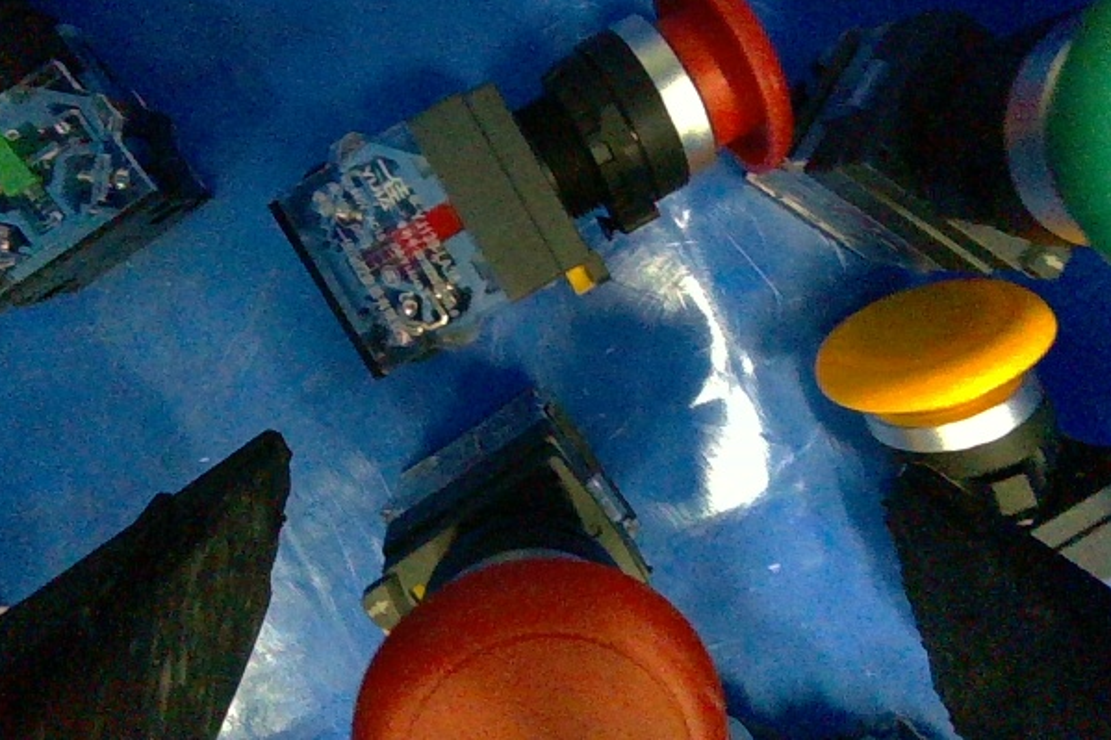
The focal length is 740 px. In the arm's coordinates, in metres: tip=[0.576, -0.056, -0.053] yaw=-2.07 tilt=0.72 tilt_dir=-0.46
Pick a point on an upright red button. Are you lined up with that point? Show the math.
Upright red button: at (548, 668)
Spot straight below the gripper: (579, 461)
Offset right in the image ≈ -0.005 m
Offset up in the image ≈ -0.018 m
Image right, in the arm's axes = (cos(yaw), sin(yaw)) = (cos(-2.07), sin(-2.07)) = (-0.479, -0.878)
Image up, in the arm's axes = (-sin(yaw), cos(yaw)) = (0.878, -0.479)
Move = offset right × image right + offset up × image up = -0.005 × (-0.479, -0.878) + (-0.018) × (0.878, -0.479) = (-0.013, 0.013) m
New position = tip + move = (0.576, -0.056) + (-0.013, 0.013) = (0.563, -0.043) m
Length of the move = √((-0.013)² + 0.013²) = 0.018 m
Lined up (within 0.02 m)? 0.018 < 0.02, so yes
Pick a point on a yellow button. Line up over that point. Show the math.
Yellow button: at (939, 347)
Spot straight below the gripper: (579, 461)
Offset right in the image ≈ 0.060 m
Offset up in the image ≈ 0.020 m
Image right, in the arm's axes = (cos(yaw), sin(yaw)) = (cos(-2.07), sin(-2.07)) = (-0.479, -0.878)
Image up, in the arm's axes = (-sin(yaw), cos(yaw)) = (0.878, -0.479)
Move = offset right × image right + offset up × image up = 0.060 × (-0.479, -0.878) + 0.020 × (0.878, -0.479) = (-0.011, -0.062) m
New position = tip + move = (0.576, -0.056) + (-0.011, -0.062) = (0.565, -0.118) m
Length of the move = √((-0.011)² + (-0.062)²) = 0.063 m
Lined up to begin with (within 0.02 m)? 0.063 ≥ 0.02, so no
